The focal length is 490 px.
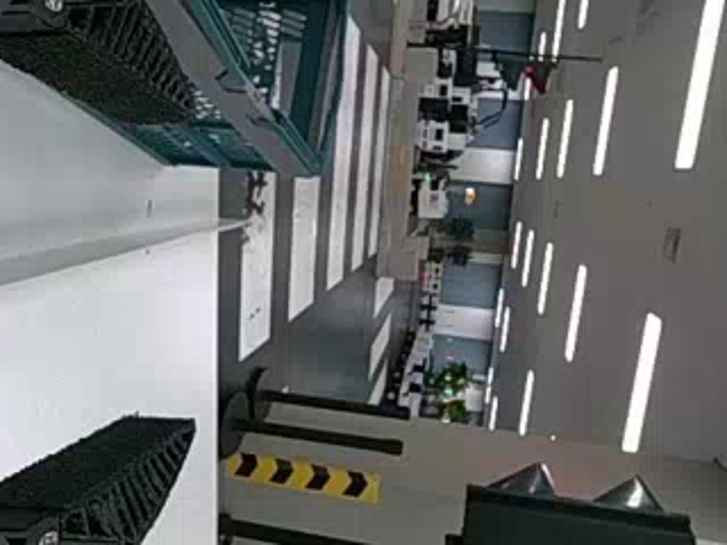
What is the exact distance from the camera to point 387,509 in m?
2.385

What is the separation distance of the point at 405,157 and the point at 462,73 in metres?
3.355

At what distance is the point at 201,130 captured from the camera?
409 mm

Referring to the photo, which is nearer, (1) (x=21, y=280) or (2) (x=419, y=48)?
(1) (x=21, y=280)

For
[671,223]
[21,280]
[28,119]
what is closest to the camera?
[21,280]

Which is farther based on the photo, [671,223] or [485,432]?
[671,223]

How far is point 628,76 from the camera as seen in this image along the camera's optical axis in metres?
5.182

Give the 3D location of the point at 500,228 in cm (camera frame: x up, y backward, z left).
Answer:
(122.9, -1347.8, -380.7)

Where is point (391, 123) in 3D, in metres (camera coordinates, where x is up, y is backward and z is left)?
(2.003, -6.598, -0.388)

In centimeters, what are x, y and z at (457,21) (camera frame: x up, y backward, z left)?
(419.5, -810.3, -157.8)

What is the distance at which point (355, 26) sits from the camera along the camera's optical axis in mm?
4133

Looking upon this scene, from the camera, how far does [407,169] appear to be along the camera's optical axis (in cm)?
727.5

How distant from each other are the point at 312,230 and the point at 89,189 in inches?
125.96

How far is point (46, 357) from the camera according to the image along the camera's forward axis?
14.75 inches

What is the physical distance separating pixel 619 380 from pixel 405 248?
139.34 inches

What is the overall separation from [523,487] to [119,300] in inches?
66.43

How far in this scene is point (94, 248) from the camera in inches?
15.14

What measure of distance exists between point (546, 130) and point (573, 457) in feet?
27.264

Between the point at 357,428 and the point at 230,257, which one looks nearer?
the point at 230,257

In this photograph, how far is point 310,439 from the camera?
7.924ft

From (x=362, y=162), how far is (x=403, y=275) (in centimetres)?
221.4

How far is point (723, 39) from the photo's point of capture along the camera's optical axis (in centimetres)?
323.9

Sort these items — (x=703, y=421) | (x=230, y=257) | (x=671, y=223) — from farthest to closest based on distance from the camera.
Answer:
(x=671, y=223)
(x=703, y=421)
(x=230, y=257)
